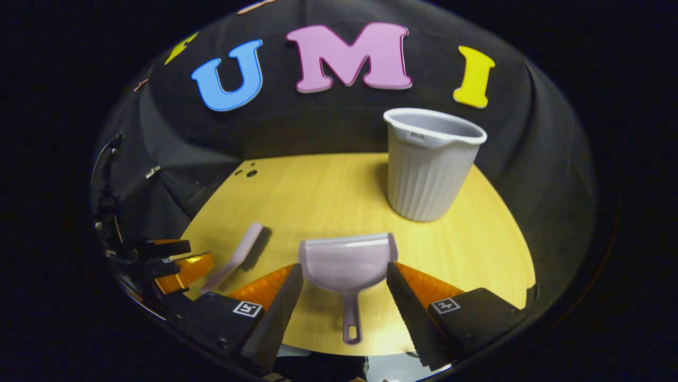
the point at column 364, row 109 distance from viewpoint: 35.5 cm.
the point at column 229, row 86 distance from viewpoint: 27.2 cm.
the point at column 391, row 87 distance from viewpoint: 28.2 cm.
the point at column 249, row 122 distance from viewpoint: 38.9 cm.
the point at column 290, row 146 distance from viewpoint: 48.4 cm.
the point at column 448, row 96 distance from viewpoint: 27.0 cm.
